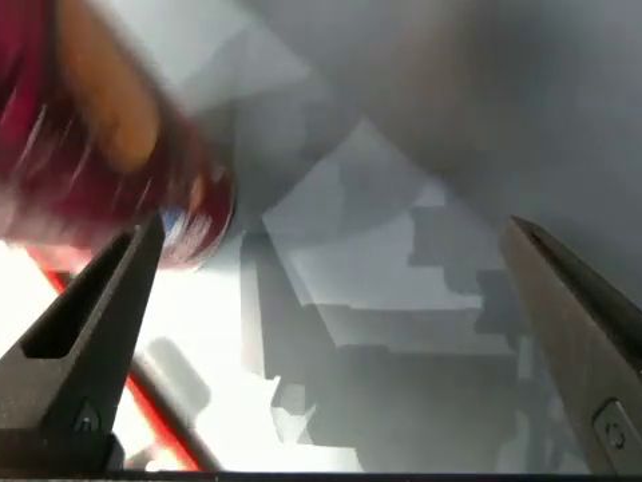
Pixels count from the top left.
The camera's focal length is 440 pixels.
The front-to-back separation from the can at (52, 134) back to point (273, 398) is 8.9 centimetres.
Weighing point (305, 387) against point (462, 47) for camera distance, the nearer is point (305, 387).
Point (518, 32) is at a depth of 20.7 centimetres.
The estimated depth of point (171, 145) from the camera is 13.0 centimetres.
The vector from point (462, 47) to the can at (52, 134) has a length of 18.5 centimetres.
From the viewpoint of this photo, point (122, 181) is 11.0 centimetres away.
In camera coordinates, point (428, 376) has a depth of 17.3 centimetres.
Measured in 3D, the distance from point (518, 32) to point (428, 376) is 16.3 centimetres.
